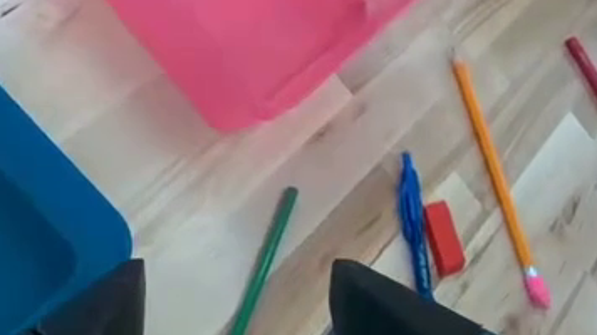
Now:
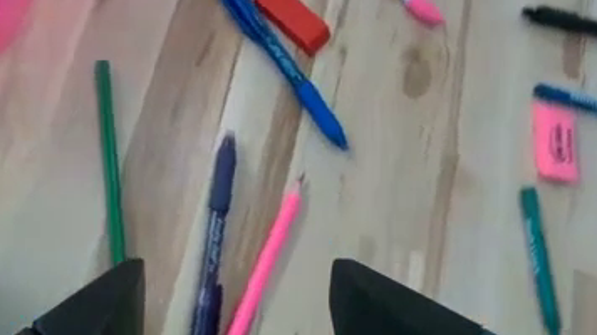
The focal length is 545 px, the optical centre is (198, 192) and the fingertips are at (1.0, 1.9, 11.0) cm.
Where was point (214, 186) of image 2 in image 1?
out of view
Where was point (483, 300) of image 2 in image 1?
out of view
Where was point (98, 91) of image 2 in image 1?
[278, 208]
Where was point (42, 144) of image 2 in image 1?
[218, 224]
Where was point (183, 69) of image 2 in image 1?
[346, 230]
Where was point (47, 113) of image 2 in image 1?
[235, 202]
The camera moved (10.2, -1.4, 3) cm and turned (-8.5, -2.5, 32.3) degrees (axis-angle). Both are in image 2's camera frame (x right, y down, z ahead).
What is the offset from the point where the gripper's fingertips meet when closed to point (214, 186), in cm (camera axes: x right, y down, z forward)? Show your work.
Match in image 1: out of view, so can't triangulate
Estimated depth ≈ 29.1 cm
Right of the camera = (x − centre x) × depth / focal length = (214 − 198) × 29.1 / 545 = 0.9 cm
Down from the camera = (y − centre y) × depth / focal length = (186 − 192) × 29.1 / 545 = -0.3 cm
Offset = (right, down, depth) − fingertips = (0.9, -0.3, 29.1) − (1.0, 1.9, 11.0) = (-0.1, -2.2, 18.1) cm
Between the fingers? no
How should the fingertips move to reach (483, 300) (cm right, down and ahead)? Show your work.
Match in image 1: out of view, so can't triangulate
Estimated depth ≈ 30.6 cm
Right of the camera ≈ 16.2 cm
Down from the camera ≈ 6.1 cm
Offset = (right, down, depth) − fingertips = (16.2, 6.1, 30.6) − (1.0, 1.9, 11.0) = (15.2, 4.2, 19.6) cm
Between the fingers? no
